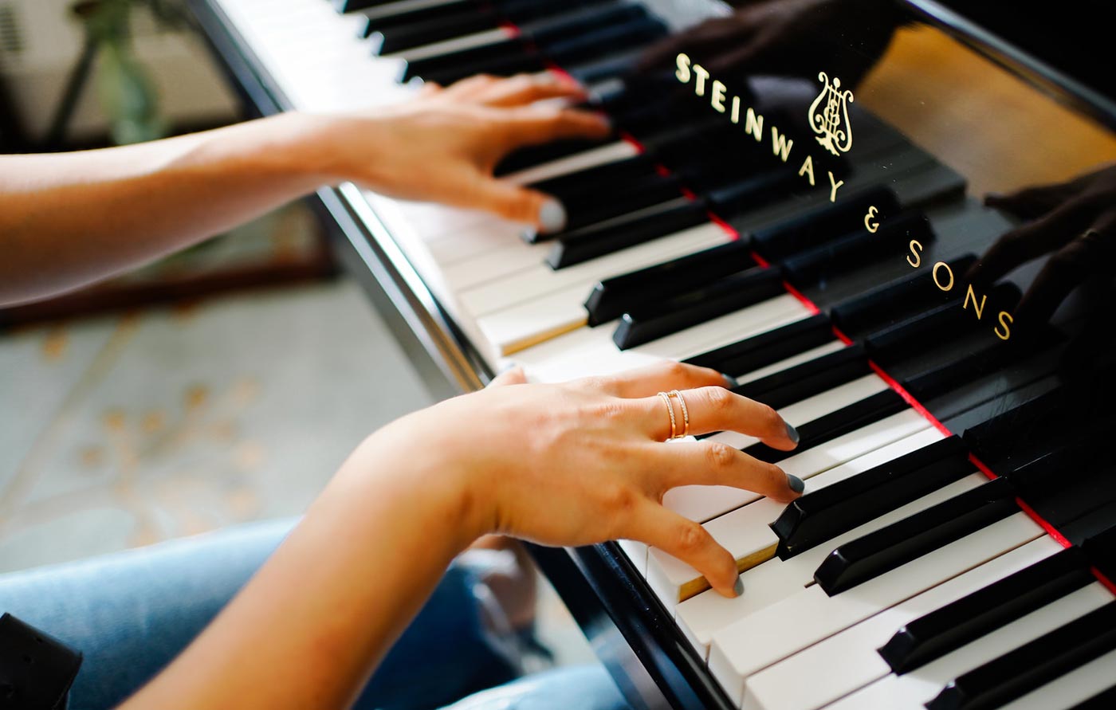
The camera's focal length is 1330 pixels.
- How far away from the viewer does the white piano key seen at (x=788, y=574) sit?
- About 52 centimeters
